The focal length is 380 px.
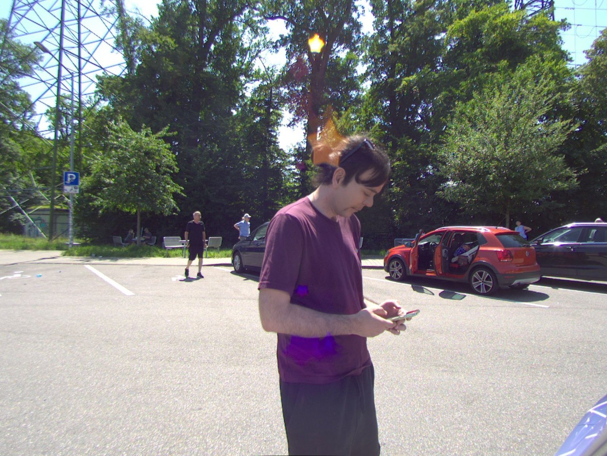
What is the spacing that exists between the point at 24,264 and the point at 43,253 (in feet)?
15.2

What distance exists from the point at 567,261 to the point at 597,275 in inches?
25.9

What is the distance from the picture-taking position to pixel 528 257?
8241 mm

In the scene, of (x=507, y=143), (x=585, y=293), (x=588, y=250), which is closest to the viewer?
(x=585, y=293)

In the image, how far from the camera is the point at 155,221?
30.4m

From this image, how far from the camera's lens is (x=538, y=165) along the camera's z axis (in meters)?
15.7

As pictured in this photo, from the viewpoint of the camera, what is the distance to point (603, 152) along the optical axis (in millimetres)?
20986

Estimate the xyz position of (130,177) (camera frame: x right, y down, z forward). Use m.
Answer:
(-8.46, -2.37, 18.25)

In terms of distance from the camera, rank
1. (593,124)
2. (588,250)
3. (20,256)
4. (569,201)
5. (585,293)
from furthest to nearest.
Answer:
(593,124), (569,201), (20,256), (588,250), (585,293)

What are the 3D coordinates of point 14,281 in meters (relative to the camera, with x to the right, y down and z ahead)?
(-7.33, 1.29, 9.47)

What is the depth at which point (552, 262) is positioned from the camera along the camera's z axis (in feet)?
32.1

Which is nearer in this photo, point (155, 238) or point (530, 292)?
point (530, 292)

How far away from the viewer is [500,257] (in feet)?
26.4

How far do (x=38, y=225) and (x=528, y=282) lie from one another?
1683 inches

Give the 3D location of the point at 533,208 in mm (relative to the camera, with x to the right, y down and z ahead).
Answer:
(10725, -861, 17687)

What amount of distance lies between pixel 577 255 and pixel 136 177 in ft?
56.1

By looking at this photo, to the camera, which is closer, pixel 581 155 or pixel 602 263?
pixel 602 263

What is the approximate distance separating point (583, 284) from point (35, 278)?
1423cm

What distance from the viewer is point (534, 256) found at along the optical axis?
835 centimetres

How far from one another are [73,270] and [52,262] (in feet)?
9.47

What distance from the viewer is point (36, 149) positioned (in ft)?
177

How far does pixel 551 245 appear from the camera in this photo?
32.2ft

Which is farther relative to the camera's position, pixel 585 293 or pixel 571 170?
pixel 571 170
